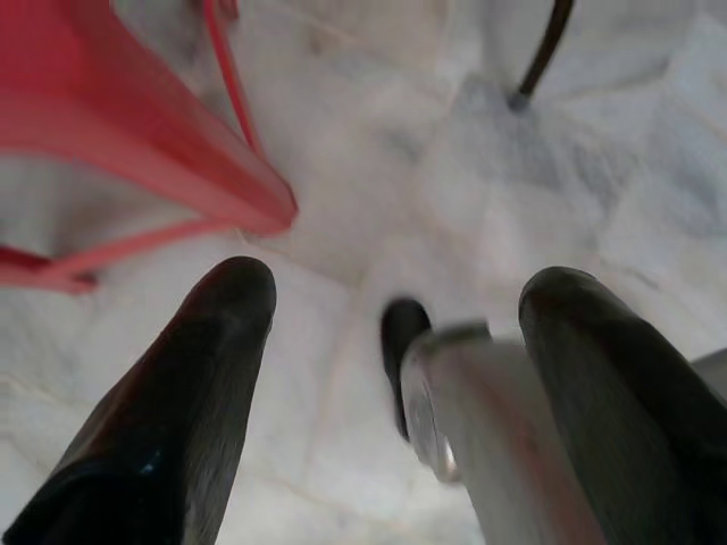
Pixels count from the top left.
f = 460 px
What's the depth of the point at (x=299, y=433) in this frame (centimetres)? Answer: It's 63 centimetres away.
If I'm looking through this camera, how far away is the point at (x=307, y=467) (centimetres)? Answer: The point at (x=307, y=467) sits about 63 centimetres away.
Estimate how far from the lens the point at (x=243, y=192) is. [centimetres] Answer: I'd estimate 43 centimetres.
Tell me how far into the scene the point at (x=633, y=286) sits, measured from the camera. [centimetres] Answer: About 65 centimetres from the camera.
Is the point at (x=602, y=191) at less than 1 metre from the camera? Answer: yes
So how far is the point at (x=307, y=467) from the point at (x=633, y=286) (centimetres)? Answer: It's about 52 centimetres.
